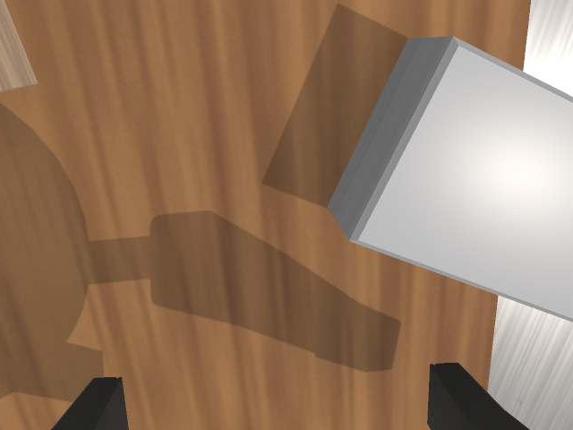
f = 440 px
Depth comparison of pixel (66, 377) and the block at (503, 187): the farther is pixel (66, 377).
Pixel (198, 305) has a depth from the camera of 11 cm.
When pixel (170, 320) and pixel (572, 397) are compared by camera distance, the farther is pixel (572, 397).
The photo places pixel (191, 170) at a depth of 10 cm.
